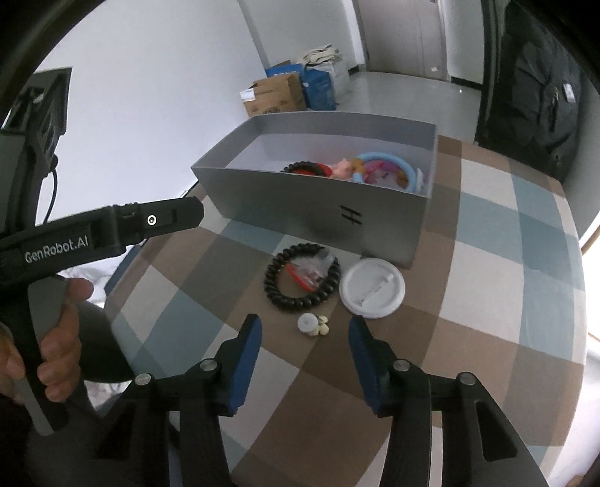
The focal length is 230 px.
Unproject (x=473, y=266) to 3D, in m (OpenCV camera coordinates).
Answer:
(0.118, 0.004, 0.132)

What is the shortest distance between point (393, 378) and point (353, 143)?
0.189 meters

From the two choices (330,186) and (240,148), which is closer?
(330,186)

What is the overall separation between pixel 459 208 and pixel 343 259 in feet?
0.367

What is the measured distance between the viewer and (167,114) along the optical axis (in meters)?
0.707

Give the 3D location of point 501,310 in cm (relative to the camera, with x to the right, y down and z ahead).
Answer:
(12.8, 3.3, 10.9)

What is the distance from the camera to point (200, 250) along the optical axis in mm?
199

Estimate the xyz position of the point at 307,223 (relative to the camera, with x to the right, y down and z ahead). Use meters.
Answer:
(0.001, -0.025, 0.159)

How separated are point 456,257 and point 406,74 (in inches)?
99.43

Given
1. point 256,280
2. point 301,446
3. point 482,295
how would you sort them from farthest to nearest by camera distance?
point 256,280, point 482,295, point 301,446

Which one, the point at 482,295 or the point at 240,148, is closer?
the point at 482,295

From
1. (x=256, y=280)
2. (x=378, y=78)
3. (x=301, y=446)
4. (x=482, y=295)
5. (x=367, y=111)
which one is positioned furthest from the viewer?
(x=378, y=78)

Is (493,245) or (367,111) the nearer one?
(493,245)

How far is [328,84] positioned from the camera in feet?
3.524

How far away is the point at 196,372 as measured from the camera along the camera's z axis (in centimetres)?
6.6

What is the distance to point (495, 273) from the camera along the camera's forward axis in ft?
0.406

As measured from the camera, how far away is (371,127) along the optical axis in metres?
0.165

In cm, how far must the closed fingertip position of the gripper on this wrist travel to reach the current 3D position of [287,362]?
2.8

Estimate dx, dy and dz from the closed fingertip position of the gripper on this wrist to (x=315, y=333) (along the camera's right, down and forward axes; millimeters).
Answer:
(5, 6, 2)

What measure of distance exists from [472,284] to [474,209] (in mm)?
74

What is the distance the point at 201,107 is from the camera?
818mm

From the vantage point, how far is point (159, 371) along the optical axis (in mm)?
139

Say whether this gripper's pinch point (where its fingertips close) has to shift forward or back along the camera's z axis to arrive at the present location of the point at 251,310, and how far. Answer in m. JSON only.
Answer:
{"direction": "forward", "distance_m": 0.025}

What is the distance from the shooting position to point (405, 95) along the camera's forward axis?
1256 millimetres

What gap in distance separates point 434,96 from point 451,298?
188.1 cm

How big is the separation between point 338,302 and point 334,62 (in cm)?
151.1

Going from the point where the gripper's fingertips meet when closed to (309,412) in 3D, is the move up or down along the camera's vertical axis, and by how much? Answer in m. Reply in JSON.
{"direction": "down", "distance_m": 0.049}
